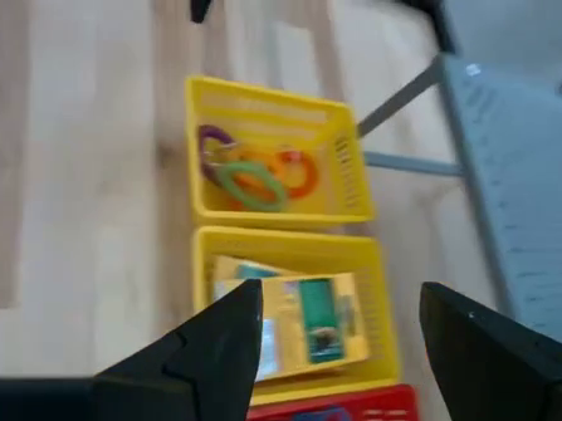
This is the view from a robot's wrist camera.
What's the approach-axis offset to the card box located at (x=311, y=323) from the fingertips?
It's 6.5 inches.
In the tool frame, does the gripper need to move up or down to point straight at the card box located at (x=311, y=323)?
Shift down.
